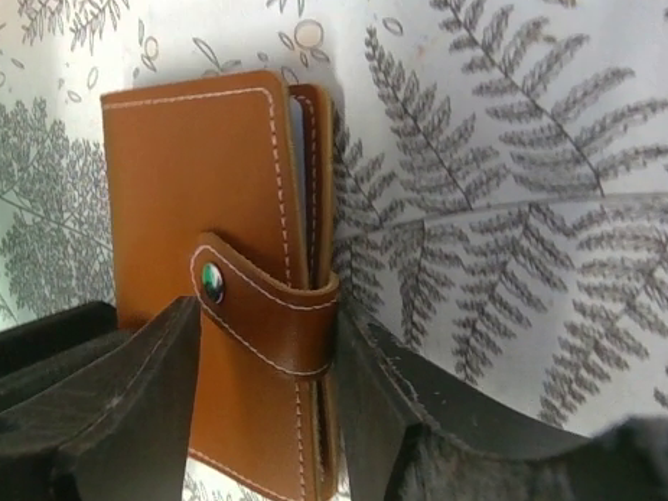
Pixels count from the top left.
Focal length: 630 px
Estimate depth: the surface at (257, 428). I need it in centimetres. 15.4 cm.
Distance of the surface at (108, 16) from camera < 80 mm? No.
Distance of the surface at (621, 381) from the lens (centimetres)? 12.2 cm.
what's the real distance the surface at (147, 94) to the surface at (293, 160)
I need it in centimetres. 4.7 cm.
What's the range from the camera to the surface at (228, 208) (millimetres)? 144 mm.
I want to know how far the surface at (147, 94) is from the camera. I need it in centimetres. 15.3 cm.
